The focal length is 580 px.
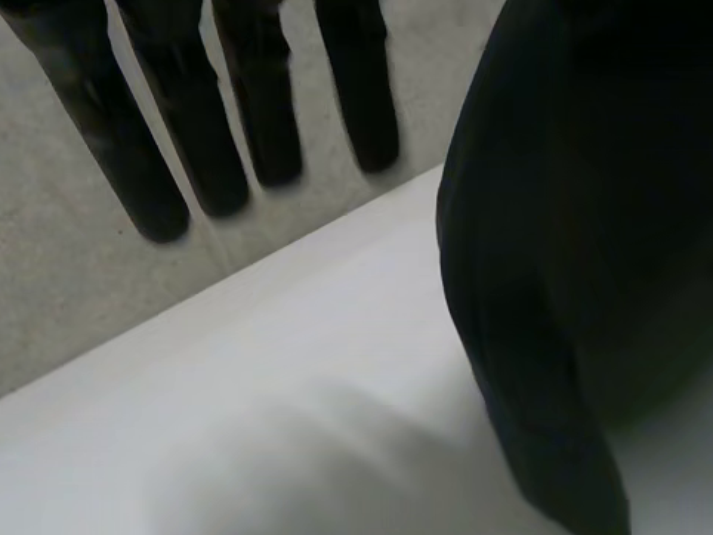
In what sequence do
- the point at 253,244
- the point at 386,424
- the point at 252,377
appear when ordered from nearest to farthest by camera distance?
the point at 386,424, the point at 252,377, the point at 253,244

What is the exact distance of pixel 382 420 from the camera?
304 millimetres

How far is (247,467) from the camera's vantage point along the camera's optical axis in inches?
12.15

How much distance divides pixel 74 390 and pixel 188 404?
5.71 inches

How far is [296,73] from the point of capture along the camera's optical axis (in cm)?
62.5

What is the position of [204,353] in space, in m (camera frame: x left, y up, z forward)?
(0.118, -0.067, 0.447)

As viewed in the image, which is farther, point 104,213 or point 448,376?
point 104,213

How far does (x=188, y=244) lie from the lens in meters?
0.59

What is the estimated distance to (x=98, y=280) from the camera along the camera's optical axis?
1.792 ft

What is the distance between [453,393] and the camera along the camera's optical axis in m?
0.30

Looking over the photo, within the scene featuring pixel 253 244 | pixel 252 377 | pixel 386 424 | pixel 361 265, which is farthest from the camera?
pixel 253 244

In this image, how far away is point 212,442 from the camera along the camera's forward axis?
1.115ft

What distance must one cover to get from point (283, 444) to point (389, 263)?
0.20 metres

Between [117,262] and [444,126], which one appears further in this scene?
[444,126]

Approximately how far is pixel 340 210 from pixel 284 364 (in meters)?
0.30

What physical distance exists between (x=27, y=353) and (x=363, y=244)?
324 millimetres

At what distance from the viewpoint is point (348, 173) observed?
26.17 inches

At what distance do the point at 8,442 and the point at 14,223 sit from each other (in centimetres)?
19.5

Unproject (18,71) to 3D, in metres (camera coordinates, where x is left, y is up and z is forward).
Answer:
(0.293, 0.170, 0.503)

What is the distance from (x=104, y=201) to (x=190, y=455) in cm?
30.5

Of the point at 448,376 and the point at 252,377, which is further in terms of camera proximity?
the point at 252,377

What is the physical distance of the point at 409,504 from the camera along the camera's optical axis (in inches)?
9.76

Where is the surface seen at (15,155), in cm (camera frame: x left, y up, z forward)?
(29.9, 9.8, 50.7)
